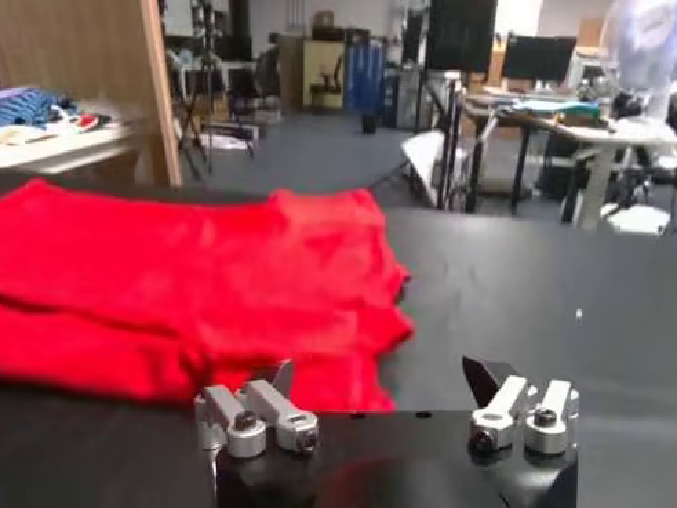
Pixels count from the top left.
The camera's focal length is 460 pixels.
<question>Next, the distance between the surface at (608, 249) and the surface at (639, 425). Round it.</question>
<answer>Approximately 1 foot</answer>
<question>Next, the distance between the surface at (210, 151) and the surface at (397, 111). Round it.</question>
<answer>Approximately 9 feet</answer>
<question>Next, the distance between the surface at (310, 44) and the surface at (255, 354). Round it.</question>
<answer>Approximately 25 feet</answer>
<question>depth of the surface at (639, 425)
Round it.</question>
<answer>Approximately 1 foot</answer>
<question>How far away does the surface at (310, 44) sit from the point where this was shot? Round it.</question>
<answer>Approximately 24 feet</answer>
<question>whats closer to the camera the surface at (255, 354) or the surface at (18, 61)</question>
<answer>The surface at (255, 354)</answer>
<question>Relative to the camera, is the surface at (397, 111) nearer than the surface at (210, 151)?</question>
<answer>No</answer>
